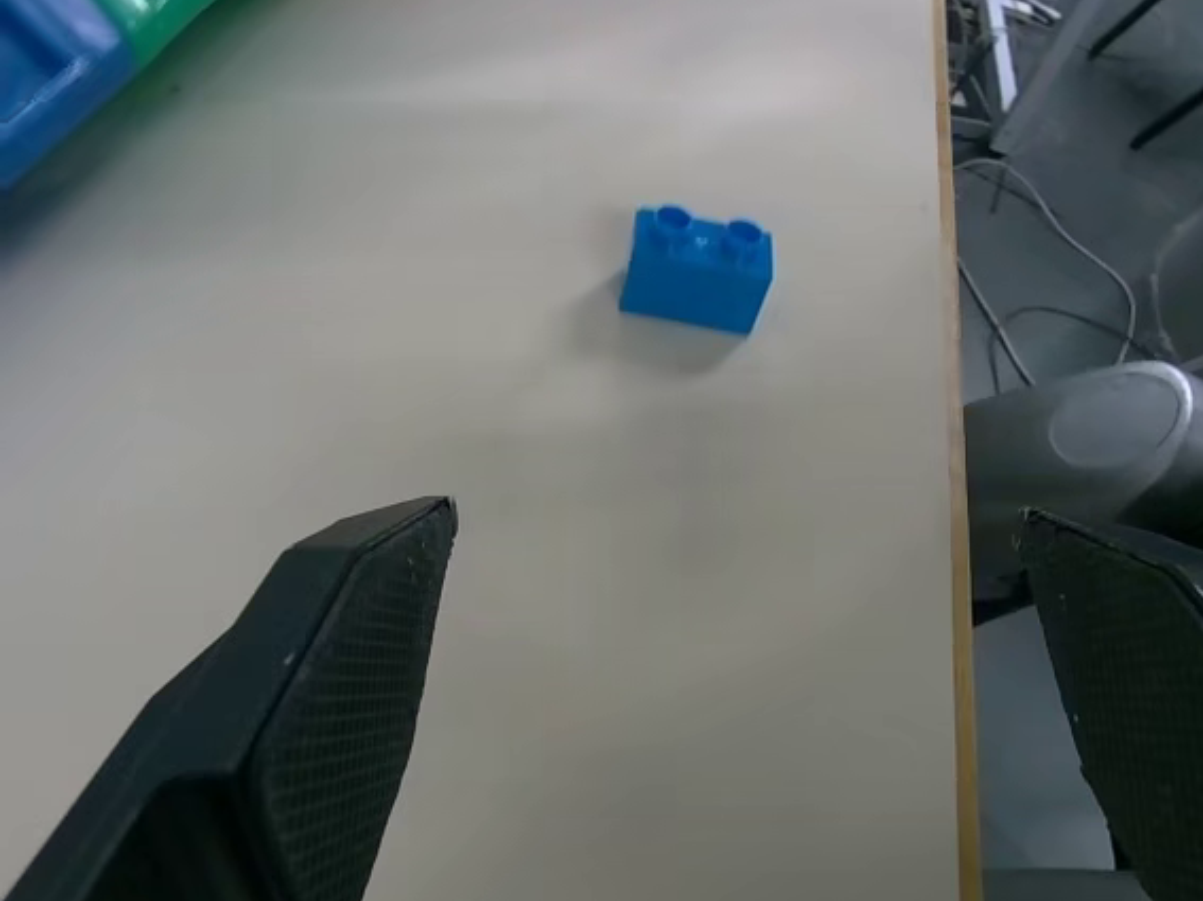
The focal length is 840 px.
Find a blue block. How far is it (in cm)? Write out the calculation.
Position in the image: (701, 272)
Opposite edges: (629, 257), (771, 283)
Apparent size = √((771 - 629)² + (283 - 257)²) = 144 px
Physical size ≈ 3.2 cm
Distance = focal length · physical size / apparent size = 840 · 3.2 / 144 = 18.7 cm
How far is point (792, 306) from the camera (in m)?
0.207
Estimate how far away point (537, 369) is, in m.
0.180
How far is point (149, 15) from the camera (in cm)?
17.1
